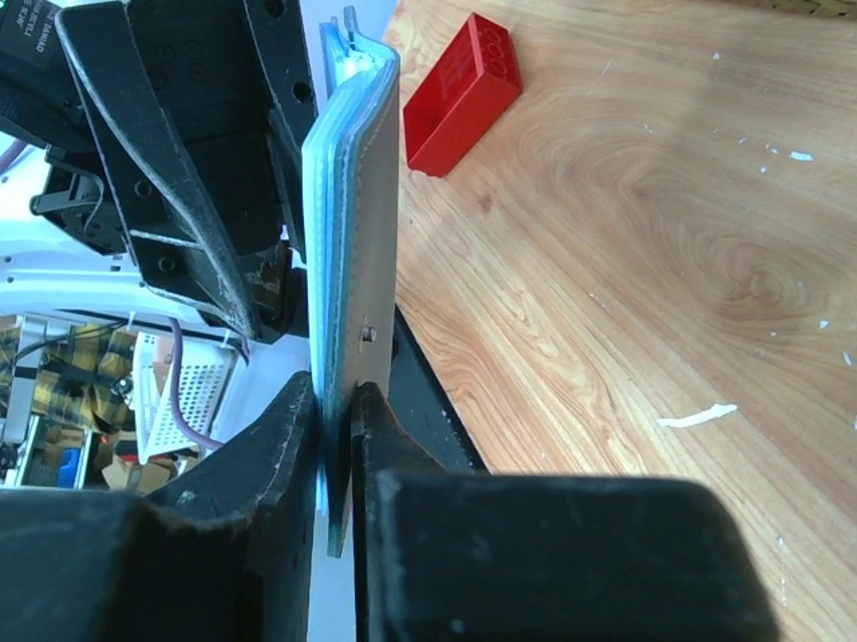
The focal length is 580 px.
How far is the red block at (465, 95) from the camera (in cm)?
39.5
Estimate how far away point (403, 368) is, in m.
0.450
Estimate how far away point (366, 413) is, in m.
0.115
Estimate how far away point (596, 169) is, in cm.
30.8
